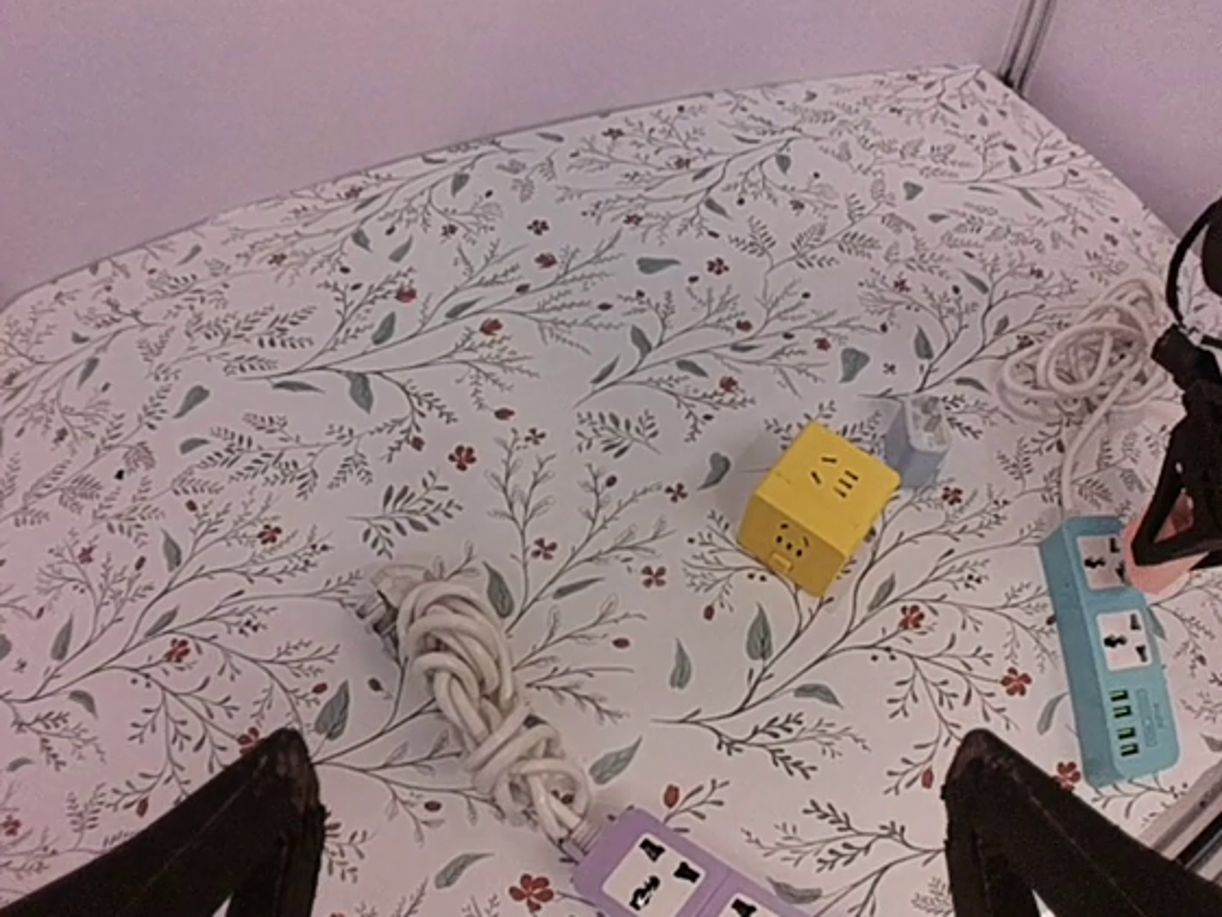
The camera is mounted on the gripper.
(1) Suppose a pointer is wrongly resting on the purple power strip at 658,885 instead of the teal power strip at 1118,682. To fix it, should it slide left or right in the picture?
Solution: Right.
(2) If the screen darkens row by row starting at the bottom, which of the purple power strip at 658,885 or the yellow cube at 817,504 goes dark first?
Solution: The purple power strip.
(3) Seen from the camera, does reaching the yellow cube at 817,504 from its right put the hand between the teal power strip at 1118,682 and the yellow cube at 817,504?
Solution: Yes.
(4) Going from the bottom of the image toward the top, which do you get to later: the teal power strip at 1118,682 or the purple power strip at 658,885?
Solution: The teal power strip.
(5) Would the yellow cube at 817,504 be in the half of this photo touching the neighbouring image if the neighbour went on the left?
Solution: No.
